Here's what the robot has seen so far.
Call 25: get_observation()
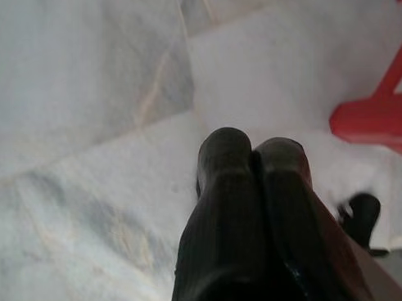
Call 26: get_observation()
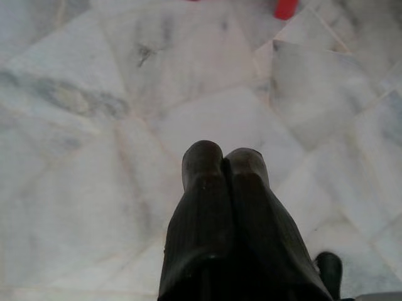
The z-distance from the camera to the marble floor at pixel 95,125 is 66.1 cm.
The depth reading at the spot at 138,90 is 68.5 cm.
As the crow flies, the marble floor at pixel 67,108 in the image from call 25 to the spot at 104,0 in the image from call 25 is 20.8 cm.
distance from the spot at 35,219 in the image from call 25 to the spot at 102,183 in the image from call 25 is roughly 13.6 cm
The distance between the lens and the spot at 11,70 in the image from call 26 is 68.4 cm.
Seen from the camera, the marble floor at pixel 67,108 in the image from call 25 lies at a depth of 61.7 cm.
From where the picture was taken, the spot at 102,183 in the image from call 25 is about 62.7 cm away.
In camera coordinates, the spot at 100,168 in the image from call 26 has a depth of 64.4 cm.
